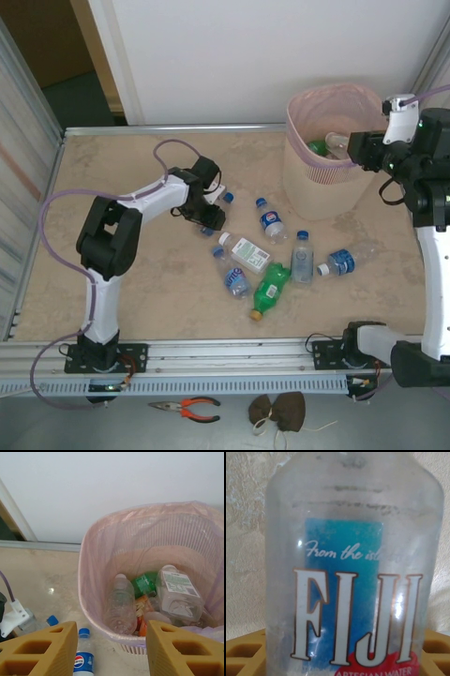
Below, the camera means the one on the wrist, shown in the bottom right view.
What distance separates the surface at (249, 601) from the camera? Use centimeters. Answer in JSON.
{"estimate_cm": 10.0}
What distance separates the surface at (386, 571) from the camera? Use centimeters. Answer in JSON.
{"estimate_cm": 5.0}
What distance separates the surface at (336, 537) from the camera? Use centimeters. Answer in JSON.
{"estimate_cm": 4.9}
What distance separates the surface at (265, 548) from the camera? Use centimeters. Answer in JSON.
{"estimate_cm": 9.5}
